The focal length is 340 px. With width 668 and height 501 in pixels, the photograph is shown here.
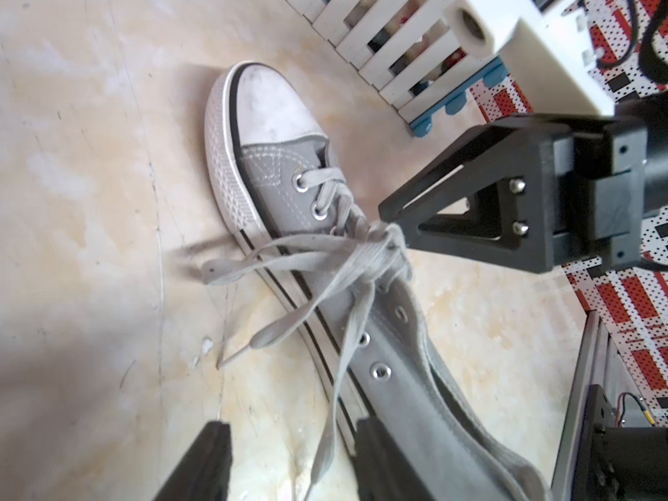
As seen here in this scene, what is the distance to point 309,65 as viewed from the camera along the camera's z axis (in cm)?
29.5

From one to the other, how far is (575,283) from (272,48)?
0.645 metres

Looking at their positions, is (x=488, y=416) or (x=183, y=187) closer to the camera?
(x=183, y=187)

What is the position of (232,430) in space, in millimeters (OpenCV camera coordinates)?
(-45, 75, 147)

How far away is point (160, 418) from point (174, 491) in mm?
76

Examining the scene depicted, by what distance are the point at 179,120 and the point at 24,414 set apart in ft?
0.474

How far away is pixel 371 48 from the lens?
340mm

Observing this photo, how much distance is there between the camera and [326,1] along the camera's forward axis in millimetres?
307

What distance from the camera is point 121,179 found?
0.147 meters

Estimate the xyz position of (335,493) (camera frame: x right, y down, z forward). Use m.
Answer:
(0.000, 0.114, 0.174)

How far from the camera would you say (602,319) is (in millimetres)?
651

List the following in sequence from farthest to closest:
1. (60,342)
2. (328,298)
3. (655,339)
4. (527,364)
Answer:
1. (655,339)
2. (527,364)
3. (328,298)
4. (60,342)

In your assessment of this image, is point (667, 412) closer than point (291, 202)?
No

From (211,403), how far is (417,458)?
9.8cm

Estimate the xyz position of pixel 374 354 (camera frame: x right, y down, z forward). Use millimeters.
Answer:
(18, 46, 166)

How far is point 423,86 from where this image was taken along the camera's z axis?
36.4 cm

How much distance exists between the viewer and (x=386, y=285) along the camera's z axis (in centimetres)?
16.4

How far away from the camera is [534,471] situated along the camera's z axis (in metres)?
0.165

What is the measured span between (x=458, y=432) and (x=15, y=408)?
0.178 m

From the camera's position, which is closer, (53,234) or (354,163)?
(53,234)

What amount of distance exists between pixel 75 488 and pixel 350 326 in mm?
116

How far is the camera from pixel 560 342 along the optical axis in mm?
478

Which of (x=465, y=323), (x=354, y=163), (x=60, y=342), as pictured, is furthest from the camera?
(x=465, y=323)
